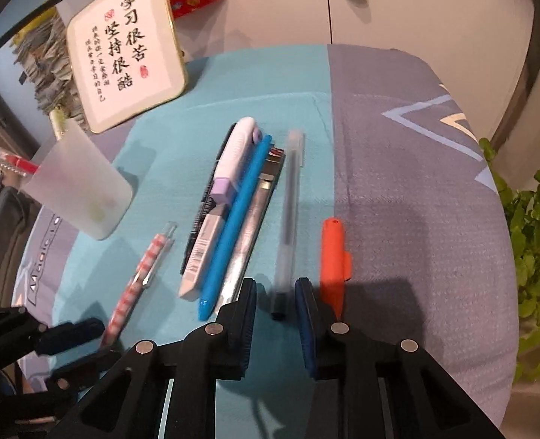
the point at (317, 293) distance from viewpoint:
12.5 cm.
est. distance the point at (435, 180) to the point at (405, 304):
9.9 cm.
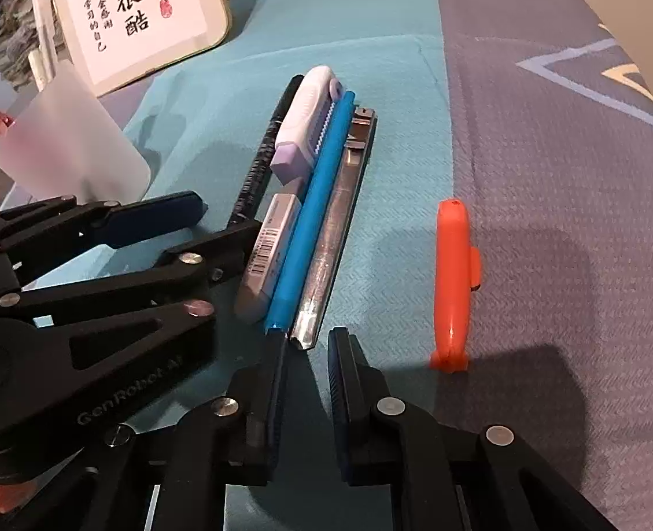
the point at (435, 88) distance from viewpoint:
18.3 cm.
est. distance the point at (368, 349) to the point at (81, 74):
40.4 cm.
